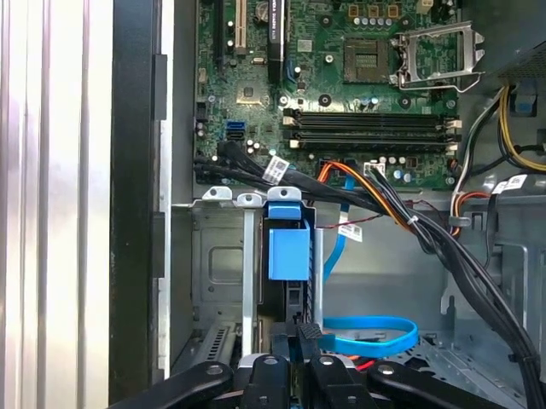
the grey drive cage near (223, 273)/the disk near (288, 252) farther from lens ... The grey drive cage.
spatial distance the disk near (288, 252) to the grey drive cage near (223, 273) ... 16.8 cm.
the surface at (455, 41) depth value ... 31.2 cm.
